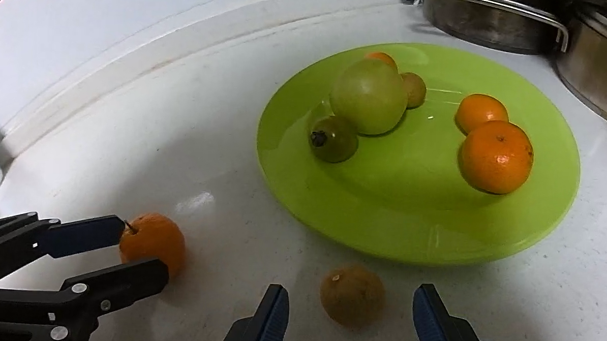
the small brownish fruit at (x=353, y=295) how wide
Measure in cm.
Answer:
3 cm.
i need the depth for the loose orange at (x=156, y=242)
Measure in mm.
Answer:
139 mm.
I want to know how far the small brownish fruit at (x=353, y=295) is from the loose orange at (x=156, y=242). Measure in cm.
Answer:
10 cm.
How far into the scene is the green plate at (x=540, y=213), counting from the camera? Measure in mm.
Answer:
145 mm.
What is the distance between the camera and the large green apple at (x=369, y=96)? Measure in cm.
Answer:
18 cm.
